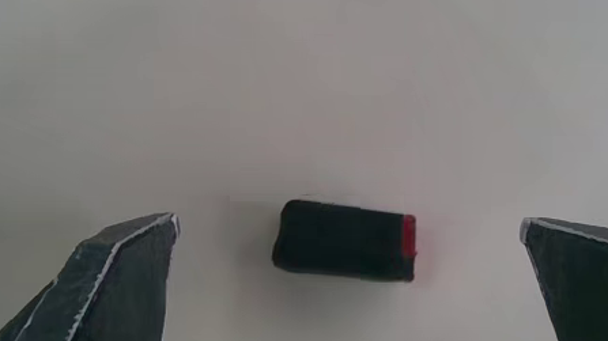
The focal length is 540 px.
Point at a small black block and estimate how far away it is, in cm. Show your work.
Pixel: (344, 241)
Edge pixels: (278, 234), (415, 249)
Apparent span = sqrt((415 - 278)**2 + (249 - 234)**2) = 138 px
True span ~ 3.2 cm
Distance from the camera = focal length * true span / apparent span = 540 * 3.2 / 138 = 12.5 cm
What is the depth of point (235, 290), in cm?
12.4
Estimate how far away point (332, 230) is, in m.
0.126
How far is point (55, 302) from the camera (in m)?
0.064
